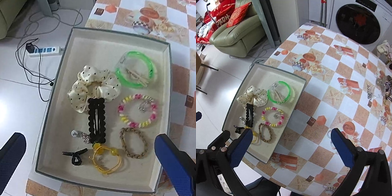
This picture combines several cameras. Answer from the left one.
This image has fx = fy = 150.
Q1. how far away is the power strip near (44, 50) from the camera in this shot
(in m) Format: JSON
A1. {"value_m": 0.975}

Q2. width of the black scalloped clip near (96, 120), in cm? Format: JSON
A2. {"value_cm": 2.7}

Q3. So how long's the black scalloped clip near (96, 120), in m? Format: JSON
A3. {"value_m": 0.077}

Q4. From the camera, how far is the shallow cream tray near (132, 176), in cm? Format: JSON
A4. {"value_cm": 24.2}

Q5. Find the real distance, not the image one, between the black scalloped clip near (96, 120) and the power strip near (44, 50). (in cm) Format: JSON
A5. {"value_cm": 84.1}

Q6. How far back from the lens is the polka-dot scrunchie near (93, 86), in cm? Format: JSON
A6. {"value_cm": 27.6}

